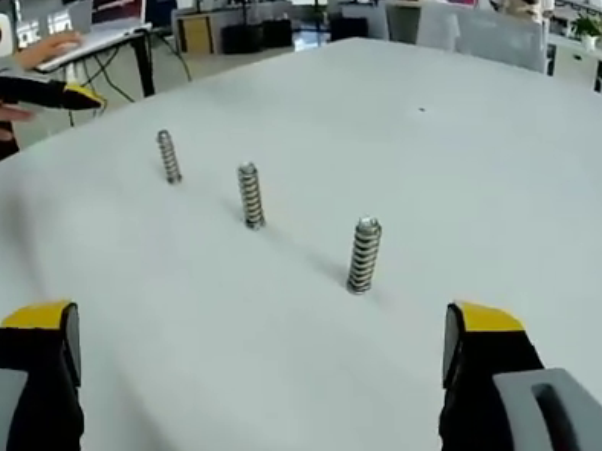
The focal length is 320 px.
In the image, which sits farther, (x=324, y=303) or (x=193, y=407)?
(x=324, y=303)

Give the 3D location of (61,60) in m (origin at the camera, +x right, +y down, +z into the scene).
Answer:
(-0.434, -0.290, 0.415)

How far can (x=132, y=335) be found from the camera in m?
0.18

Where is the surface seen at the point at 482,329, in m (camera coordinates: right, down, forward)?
(0.047, 0.028, 0.072)

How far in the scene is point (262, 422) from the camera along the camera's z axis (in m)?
0.15

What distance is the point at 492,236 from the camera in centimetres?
24.5

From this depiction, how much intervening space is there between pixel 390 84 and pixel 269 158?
1.164 feet

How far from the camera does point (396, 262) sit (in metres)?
0.23

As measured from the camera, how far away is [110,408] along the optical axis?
0.14 metres

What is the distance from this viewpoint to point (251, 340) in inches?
7.42

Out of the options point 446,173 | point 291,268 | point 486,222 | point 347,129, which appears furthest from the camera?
point 347,129

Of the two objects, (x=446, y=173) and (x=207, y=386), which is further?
(x=446, y=173)

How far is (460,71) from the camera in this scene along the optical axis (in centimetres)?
67.9

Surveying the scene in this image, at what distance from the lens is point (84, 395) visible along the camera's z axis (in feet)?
0.48

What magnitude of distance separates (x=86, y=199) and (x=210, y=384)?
0.26 meters

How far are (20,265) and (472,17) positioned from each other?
4.067ft

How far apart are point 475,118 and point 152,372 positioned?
0.52 meters

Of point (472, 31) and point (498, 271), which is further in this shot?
point (472, 31)

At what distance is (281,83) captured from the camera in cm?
59.9

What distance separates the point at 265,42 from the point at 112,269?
17.687 ft

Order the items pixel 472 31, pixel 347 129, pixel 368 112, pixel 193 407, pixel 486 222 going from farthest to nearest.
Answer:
pixel 472 31
pixel 368 112
pixel 347 129
pixel 486 222
pixel 193 407

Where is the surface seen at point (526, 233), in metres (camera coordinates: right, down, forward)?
(0.206, 0.017, 0.244)

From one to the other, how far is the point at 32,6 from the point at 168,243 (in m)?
5.96
